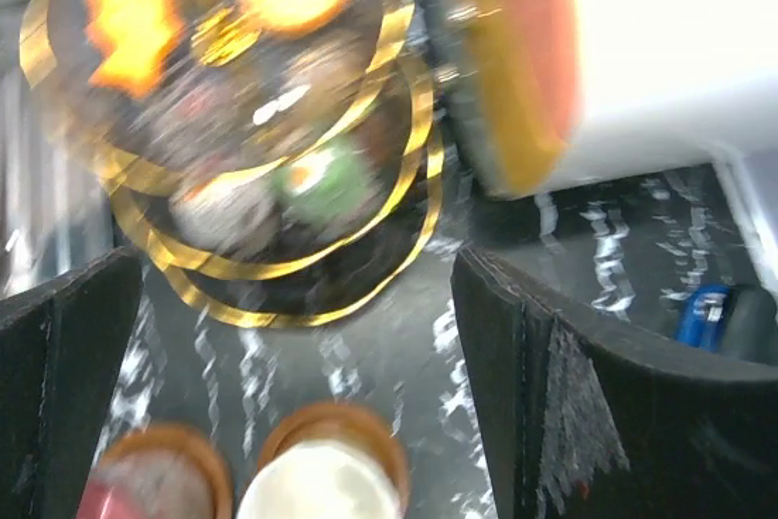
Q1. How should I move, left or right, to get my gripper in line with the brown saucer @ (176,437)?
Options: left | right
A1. left

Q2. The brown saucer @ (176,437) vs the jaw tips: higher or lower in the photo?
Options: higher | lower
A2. lower

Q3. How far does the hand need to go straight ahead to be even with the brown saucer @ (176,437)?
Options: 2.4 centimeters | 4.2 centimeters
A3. 4.2 centimeters

